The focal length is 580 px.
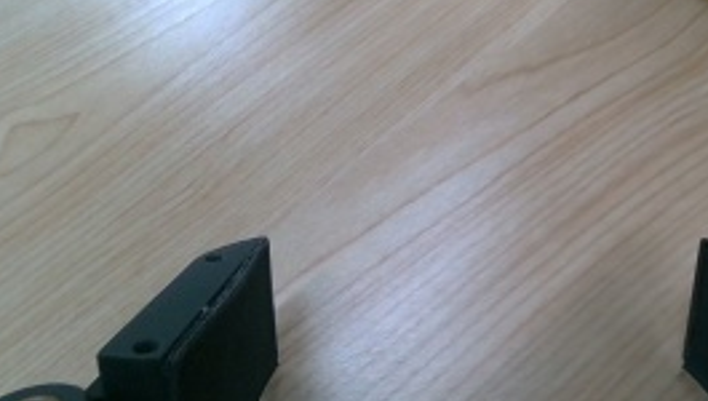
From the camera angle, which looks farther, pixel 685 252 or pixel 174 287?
pixel 685 252

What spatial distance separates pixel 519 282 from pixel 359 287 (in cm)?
3.1

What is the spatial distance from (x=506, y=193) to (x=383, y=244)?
1.09 inches

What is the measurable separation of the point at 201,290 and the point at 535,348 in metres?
0.060

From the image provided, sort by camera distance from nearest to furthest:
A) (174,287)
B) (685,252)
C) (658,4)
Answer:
(174,287)
(685,252)
(658,4)

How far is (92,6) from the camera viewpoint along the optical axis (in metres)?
0.157

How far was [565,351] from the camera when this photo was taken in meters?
0.101

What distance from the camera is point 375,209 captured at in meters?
0.120

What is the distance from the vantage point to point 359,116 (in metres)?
0.132

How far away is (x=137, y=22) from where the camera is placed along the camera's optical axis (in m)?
0.153

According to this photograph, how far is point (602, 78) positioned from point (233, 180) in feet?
0.280

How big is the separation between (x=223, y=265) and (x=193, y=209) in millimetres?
43

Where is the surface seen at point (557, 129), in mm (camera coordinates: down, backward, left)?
(-16, -124, -45)

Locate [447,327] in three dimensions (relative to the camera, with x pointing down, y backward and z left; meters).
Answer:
(0.024, -0.106, -0.018)

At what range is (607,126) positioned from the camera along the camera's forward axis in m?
0.123

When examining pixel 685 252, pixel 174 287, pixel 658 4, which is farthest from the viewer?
pixel 658 4

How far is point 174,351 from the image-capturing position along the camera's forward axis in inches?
2.58

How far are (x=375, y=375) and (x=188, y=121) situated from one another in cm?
7.1

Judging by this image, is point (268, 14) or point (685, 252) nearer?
point (685, 252)

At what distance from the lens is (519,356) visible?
0.334ft

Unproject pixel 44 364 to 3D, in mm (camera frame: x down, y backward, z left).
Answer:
(31, -113, 57)

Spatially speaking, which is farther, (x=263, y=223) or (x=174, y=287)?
(x=263, y=223)

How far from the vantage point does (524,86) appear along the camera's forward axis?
5.12 inches
